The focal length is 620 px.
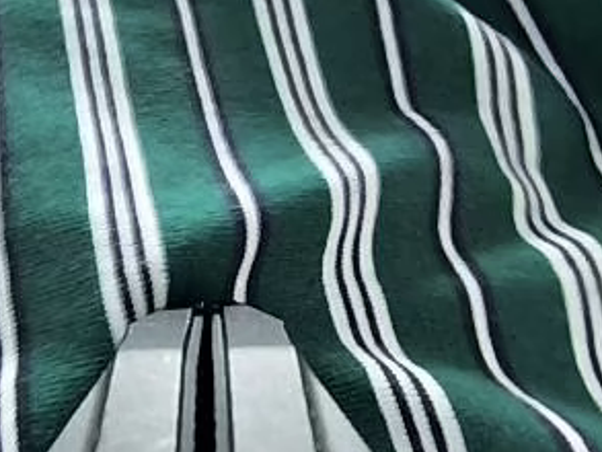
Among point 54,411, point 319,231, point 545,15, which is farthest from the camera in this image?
point 545,15

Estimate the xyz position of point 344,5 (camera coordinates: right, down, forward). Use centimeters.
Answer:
(0.9, -4.7, 14.0)

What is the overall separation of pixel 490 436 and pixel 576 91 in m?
0.096

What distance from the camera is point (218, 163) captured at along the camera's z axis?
0.118m

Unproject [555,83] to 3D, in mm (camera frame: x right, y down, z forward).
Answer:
(59, -33, 161)

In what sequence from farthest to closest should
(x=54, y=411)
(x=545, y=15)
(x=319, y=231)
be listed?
(x=545, y=15) > (x=319, y=231) > (x=54, y=411)

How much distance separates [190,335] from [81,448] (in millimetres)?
23

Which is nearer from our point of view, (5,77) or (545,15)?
(5,77)

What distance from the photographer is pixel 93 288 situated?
0.094 metres

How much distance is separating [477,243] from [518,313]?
0.052 feet

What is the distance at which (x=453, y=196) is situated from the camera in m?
0.133

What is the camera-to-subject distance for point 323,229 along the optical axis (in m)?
0.116

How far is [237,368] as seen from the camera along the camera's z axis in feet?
0.249

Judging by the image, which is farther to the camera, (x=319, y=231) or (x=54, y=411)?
(x=319, y=231)

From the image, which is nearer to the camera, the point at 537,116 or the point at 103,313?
the point at 103,313

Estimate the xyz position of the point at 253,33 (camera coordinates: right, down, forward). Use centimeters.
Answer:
(-1.0, -3.9, 13.1)

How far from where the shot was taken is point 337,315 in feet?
0.378

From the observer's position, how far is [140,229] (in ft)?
0.351

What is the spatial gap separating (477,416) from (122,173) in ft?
0.246

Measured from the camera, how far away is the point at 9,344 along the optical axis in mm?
89

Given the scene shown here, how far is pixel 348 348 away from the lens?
0.111 meters

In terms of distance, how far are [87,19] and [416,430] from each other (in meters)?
0.093

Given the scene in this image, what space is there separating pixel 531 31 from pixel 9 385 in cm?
14.0
